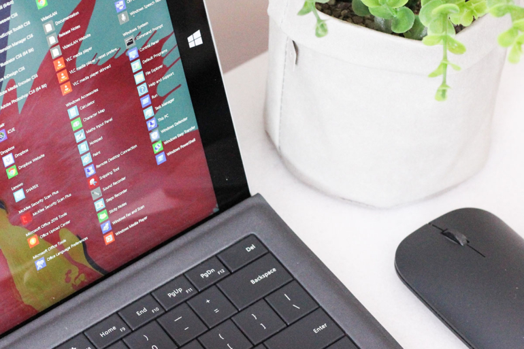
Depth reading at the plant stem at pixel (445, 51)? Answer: ~0.526 metres.
